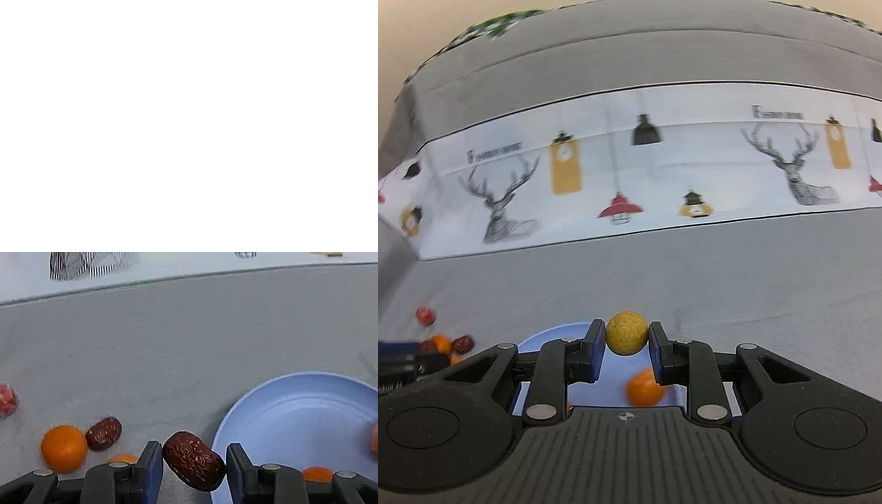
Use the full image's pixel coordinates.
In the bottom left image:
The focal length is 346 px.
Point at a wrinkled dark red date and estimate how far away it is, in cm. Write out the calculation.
Location: (194, 466)
Opposite edges: (178, 478), (208, 445)
Size in the image = √((208 - 178)² + (478 - 445)²) = 45 px
Physical size ≈ 2.0 cm
Distance from the camera = focal length · physical size / size in the image = 346 · 2.0 / 45 = 15.4 cm
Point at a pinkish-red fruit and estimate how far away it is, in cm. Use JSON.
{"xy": [1, 399], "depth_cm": 26.9}
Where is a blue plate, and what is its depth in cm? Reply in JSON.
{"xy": [304, 391], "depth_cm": 30.3}
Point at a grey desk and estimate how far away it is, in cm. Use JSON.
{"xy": [160, 354], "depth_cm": 34.7}
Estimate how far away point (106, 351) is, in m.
0.346
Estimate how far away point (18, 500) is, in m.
0.081
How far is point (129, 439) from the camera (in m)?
0.282
